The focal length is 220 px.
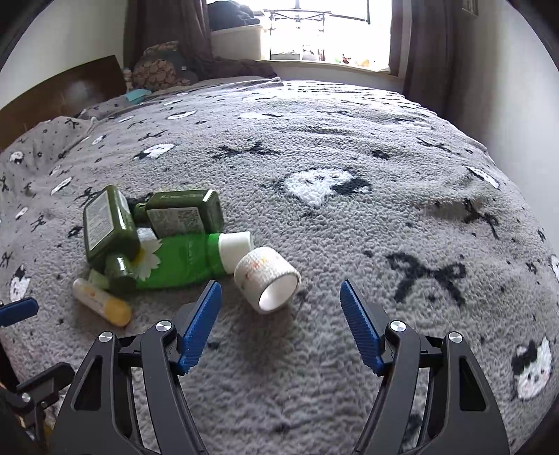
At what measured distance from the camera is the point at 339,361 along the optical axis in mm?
101

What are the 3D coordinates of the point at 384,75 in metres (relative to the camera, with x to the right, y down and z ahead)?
(0.739, -1.080, 1.087)

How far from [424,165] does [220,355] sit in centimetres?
35.2

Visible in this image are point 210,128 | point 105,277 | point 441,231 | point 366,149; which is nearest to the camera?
point 105,277

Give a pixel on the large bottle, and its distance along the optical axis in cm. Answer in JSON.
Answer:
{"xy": [108, 228], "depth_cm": 12.8}

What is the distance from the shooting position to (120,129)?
20.56 inches

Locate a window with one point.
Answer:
(328, 27)

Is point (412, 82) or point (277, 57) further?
point (277, 57)

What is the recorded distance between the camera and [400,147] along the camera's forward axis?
0.995ft

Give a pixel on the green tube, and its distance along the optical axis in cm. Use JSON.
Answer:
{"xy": [188, 261], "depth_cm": 14.4}

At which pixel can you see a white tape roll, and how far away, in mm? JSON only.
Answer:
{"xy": [267, 278], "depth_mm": 110}

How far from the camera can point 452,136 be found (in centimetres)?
38.2

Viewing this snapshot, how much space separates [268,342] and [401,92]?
1.703 meters

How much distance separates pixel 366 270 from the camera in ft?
0.476

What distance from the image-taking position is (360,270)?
5.74 inches

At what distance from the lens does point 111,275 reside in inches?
4.63

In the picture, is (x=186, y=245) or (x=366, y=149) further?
(x=366, y=149)

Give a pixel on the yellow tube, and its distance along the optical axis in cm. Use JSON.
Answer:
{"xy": [101, 302], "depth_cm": 11.2}

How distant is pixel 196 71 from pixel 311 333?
1729 millimetres

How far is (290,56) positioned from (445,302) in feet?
5.837

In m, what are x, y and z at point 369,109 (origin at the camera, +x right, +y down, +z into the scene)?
(0.236, -0.312, 0.461)

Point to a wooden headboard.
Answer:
(59, 98)

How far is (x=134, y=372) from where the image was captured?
92 mm
